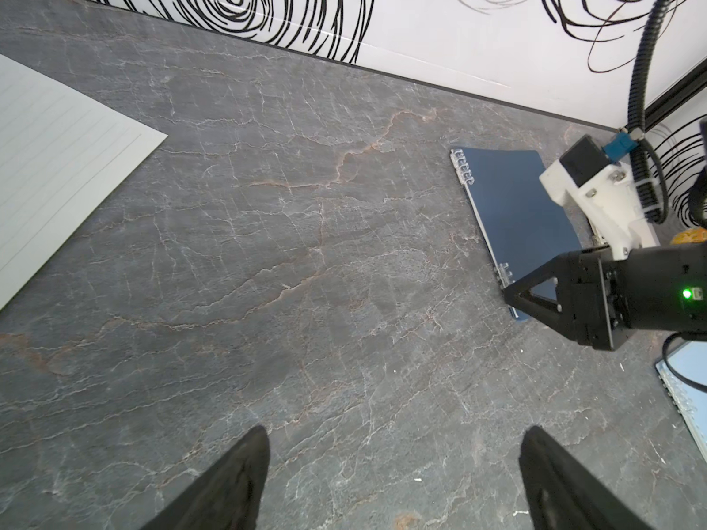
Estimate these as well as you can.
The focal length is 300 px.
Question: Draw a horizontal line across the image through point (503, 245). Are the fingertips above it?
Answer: No.

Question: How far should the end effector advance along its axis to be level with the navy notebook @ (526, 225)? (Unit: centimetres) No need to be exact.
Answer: 29 centimetres along the approach axis.

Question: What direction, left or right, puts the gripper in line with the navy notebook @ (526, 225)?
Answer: Hmm, right.

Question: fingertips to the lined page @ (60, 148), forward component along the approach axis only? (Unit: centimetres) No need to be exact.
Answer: I'd say 16 centimetres.

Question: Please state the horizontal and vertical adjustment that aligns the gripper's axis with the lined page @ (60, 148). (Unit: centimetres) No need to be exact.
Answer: You'd move 24 centimetres left and 6 centimetres up.

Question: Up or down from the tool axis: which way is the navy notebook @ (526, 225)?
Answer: Shift down.

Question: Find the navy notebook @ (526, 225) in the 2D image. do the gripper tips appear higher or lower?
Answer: The gripper tips are lower in the 2D image.

